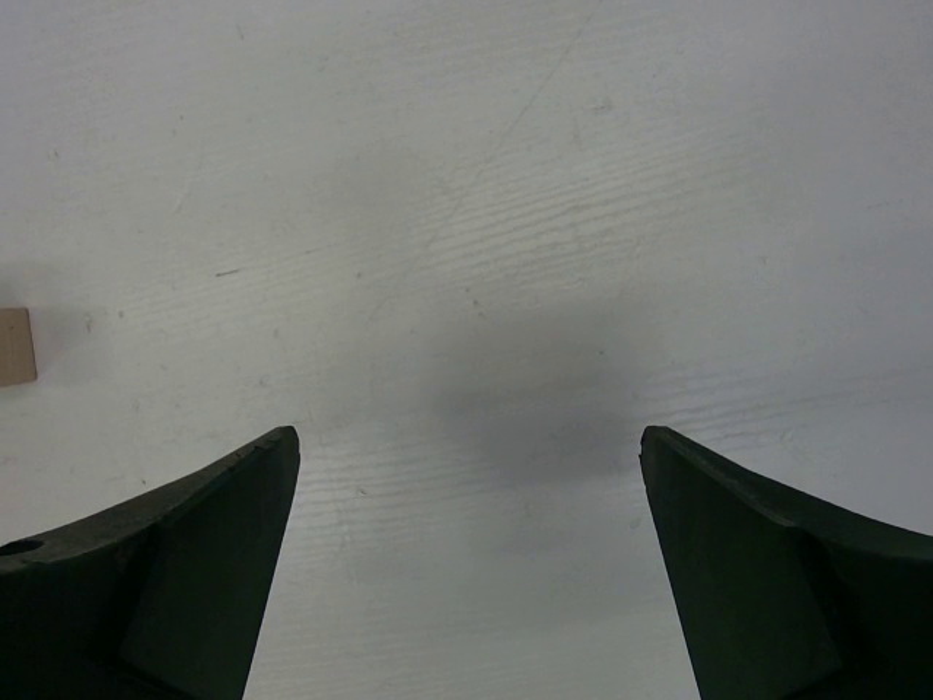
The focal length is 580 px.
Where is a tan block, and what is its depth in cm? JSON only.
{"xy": [18, 358], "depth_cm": 22.0}
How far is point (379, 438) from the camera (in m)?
0.21
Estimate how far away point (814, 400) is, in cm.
19.4
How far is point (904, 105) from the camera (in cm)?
18.1
